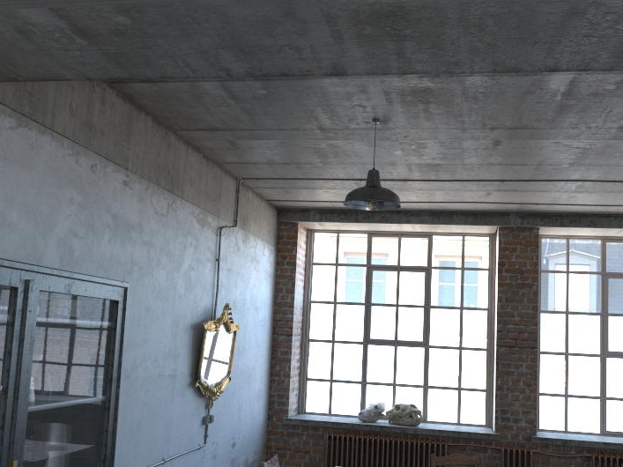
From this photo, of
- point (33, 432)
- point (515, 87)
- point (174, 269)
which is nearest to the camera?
point (33, 432)

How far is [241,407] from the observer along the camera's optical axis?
1003 centimetres

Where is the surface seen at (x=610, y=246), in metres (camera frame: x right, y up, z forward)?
(4.40, -0.19, 11.58)

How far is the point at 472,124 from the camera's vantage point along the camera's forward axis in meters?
6.78

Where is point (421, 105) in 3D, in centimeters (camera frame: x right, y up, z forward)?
(89, 103, 630)

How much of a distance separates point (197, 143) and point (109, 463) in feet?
12.5

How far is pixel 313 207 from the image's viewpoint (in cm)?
1148

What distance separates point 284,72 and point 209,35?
23.5 inches

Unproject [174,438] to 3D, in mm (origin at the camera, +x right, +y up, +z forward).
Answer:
(-1354, -2018, 7671)

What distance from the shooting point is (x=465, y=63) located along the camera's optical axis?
3992mm

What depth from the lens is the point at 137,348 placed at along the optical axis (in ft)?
22.2

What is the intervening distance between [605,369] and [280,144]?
641cm

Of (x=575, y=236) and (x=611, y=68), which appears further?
(x=575, y=236)

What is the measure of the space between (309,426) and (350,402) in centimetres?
96

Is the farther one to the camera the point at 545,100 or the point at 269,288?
the point at 269,288

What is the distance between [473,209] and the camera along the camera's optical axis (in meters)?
11.0

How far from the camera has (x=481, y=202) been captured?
1038cm

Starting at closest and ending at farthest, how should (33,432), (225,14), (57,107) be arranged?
(225,14) → (33,432) → (57,107)

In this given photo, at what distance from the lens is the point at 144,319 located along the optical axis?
6.88 meters

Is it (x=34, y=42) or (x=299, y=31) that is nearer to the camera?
(x=299, y=31)

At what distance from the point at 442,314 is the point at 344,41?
8588mm

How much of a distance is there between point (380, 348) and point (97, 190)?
6.94 meters

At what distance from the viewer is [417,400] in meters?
11.8
